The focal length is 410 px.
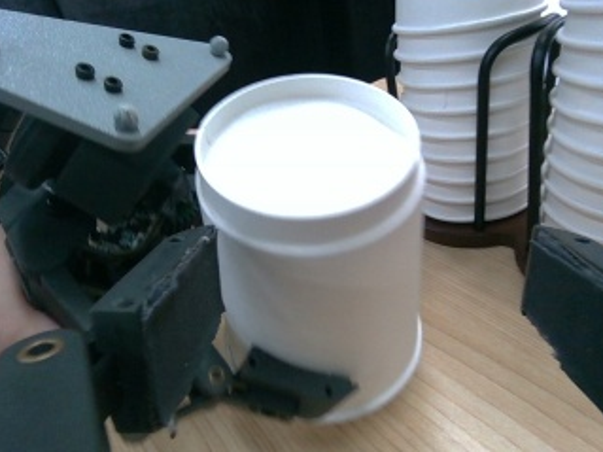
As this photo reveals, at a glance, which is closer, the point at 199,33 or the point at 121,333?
the point at 121,333

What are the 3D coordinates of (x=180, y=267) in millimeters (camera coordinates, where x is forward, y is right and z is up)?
(77, -22, -8)

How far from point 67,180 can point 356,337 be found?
10.0cm

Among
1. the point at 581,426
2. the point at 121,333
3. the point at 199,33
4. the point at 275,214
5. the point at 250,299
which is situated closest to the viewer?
the point at 121,333

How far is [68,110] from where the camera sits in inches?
3.85

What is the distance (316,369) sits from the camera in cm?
14.0

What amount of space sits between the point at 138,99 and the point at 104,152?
0.068ft

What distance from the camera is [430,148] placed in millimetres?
251

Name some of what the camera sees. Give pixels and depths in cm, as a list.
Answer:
- cup [314,233]: 11.1 cm

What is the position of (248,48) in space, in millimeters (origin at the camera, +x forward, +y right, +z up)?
(1238, -155, 530)

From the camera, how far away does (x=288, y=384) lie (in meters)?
0.13

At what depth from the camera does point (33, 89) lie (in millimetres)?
98

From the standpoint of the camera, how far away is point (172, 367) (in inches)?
2.86

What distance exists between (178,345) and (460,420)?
149 mm

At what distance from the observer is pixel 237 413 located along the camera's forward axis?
0.21 m

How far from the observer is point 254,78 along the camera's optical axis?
4.202 ft

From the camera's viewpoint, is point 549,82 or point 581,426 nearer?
point 581,426
